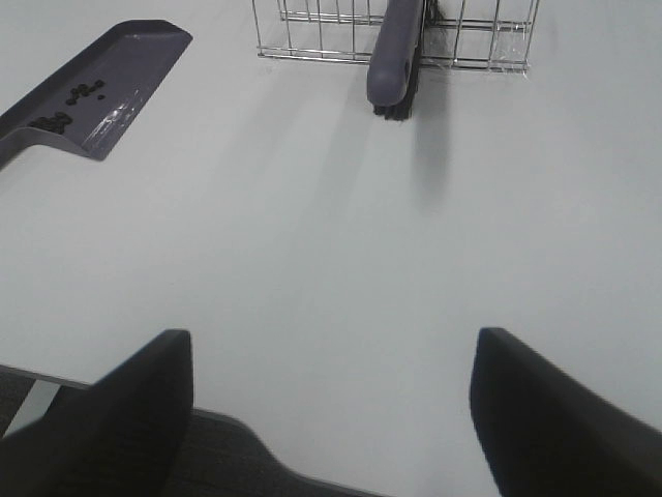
**Point to a brush, then give the depth in metres.**
(398, 53), 0.350 m

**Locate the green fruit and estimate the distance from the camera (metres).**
I can't spot any green fruit.

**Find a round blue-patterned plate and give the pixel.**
I can't spot any round blue-patterned plate.

